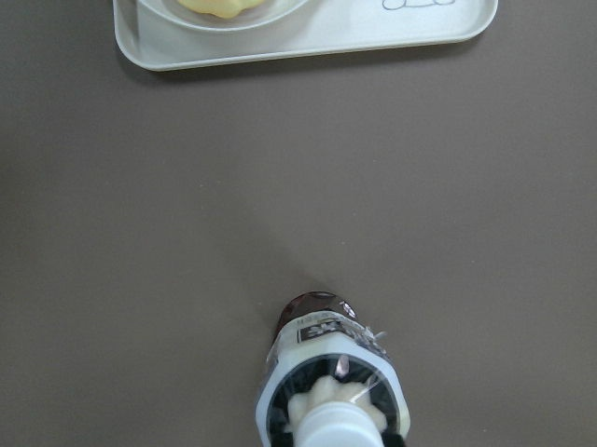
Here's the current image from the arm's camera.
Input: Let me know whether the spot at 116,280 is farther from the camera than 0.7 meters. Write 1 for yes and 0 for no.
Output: 0
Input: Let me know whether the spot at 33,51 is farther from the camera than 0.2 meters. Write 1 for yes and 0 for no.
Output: 1
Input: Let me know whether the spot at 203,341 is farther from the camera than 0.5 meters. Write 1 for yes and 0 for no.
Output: 0
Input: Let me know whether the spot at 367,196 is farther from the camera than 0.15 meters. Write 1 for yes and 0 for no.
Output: 1
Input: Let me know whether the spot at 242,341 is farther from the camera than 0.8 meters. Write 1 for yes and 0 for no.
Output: 0
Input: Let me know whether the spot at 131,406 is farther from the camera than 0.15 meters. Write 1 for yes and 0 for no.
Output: 1
